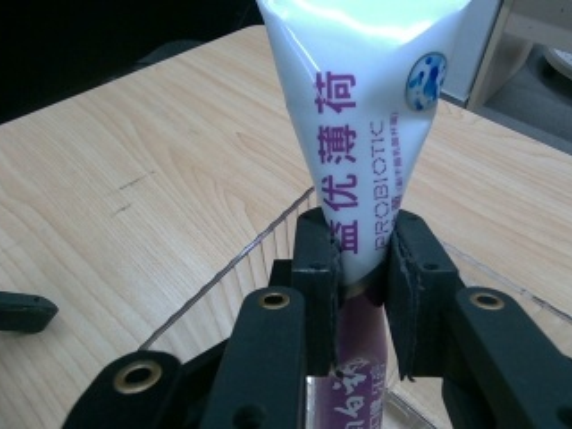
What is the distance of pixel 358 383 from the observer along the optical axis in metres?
0.09

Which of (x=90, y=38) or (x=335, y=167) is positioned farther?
(x=90, y=38)

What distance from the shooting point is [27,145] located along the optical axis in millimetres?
348

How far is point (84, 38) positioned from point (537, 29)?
4.618 feet

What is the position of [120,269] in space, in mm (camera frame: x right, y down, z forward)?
(-106, 35, 261)

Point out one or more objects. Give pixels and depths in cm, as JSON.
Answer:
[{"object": "white purple-lettered tube", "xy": [360, 134], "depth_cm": 7.5}]

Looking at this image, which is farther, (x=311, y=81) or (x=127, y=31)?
(x=127, y=31)

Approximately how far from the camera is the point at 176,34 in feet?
5.10

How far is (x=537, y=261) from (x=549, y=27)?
1.13 metres

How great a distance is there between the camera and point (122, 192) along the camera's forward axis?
307 mm

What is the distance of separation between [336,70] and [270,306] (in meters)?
0.04

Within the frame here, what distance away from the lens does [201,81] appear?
41.3 cm

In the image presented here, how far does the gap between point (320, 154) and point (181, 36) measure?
5.573 feet

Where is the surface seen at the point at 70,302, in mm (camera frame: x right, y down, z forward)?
(-129, 54, 247)

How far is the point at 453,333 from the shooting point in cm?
6.8

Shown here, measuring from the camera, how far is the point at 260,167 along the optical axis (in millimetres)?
321

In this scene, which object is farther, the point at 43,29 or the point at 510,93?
the point at 510,93

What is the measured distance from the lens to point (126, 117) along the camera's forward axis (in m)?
0.37
